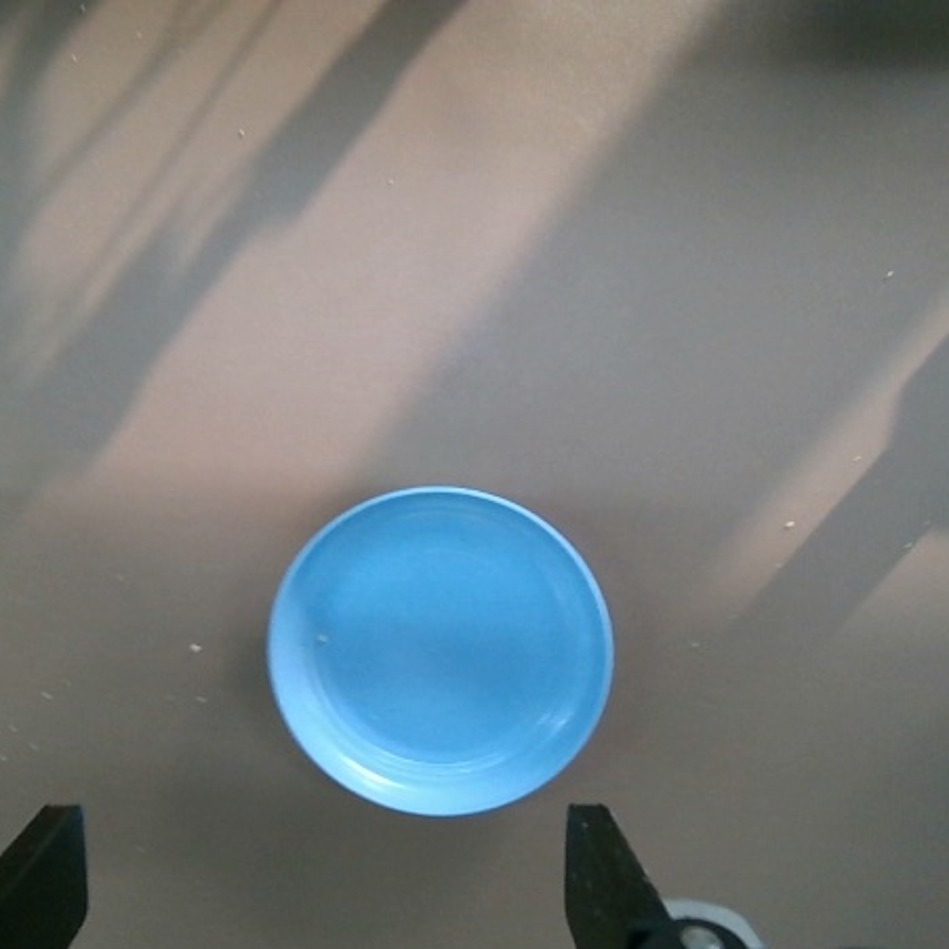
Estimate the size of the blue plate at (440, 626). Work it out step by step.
True size ~ 20.0 cm
Edges: (270, 652), (611, 652)
Apparent size = 611 - 270 = 341 px
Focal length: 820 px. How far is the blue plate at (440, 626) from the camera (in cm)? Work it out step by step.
Depth = focal length * true size / apparent size = 820 * 20.0 / 341 = 48.1 cm
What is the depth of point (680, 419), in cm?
47.2
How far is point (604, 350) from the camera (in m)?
0.468
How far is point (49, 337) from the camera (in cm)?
48.5
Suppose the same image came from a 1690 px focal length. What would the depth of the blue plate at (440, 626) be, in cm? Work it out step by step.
Depth = focal length * true size / apparent size = 1690 * 20.0 / 341 = 99.1 cm
